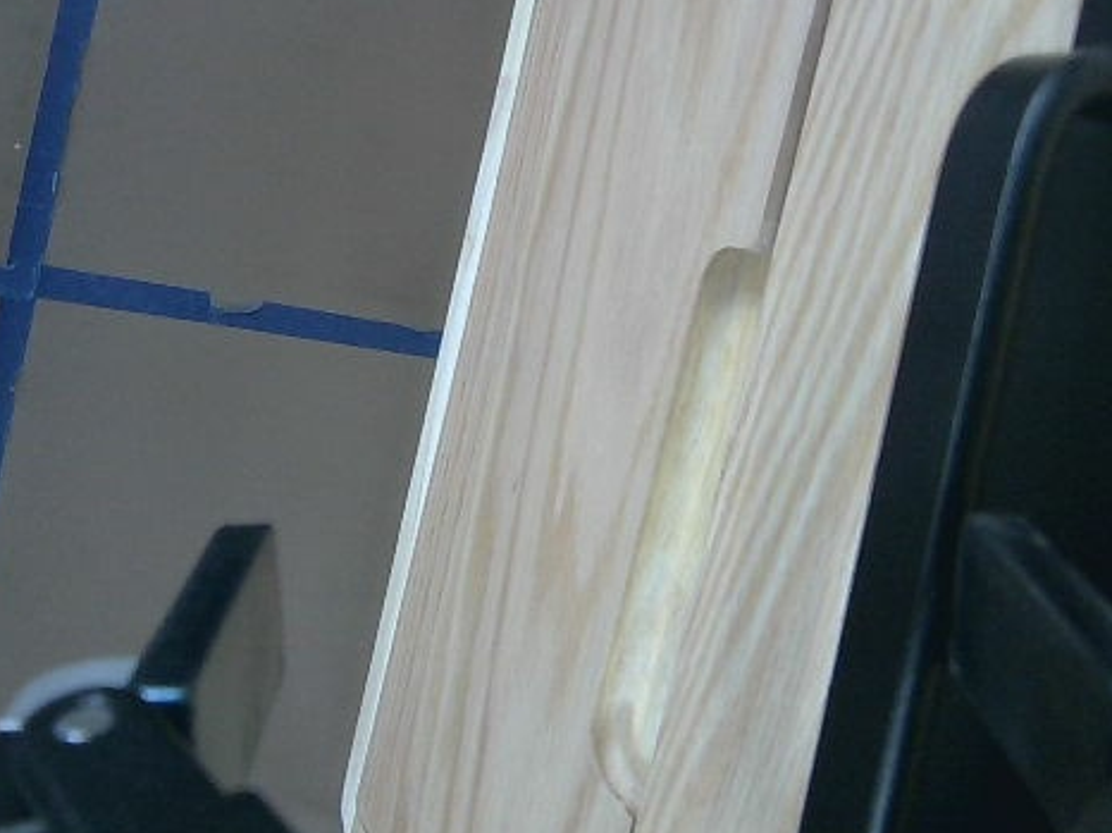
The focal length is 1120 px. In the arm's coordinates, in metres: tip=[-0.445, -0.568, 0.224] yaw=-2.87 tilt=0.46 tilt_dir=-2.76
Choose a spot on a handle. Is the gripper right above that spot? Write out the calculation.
Handle: pixel (719, 356)
Going straight down, the gripper lands at: (274, 310)
Error right in the picture ≈ 0.068 m
Error up in the picture ≈ 0.007 m (measured in the arm's xy plane; from this camera angle, the point appears below the landing spot)
Picture right, in the arm's axes = (cos(yaw), sin(yaw)) = (cos(-2.87), sin(-2.87)) = (-0.963, -0.268)
Picture up, in the arm's axes = (-sin(yaw), cos(yaw)) = (0.268, -0.963)
Move = error right × picture right + error up × picture up = 0.068 × (-0.963, -0.268) + 0.007 × (0.268, -0.963) = (-0.064, -0.025) m
New position = tip + move = (-0.445, -0.568) + (-0.064, -0.025) = (-0.509, -0.593) m
Distance to move = √((-0.064)² + (-0.025)²) = 0.069 m
Lined up (within 0.02 m)? 0.069 ≥ 0.02, so no
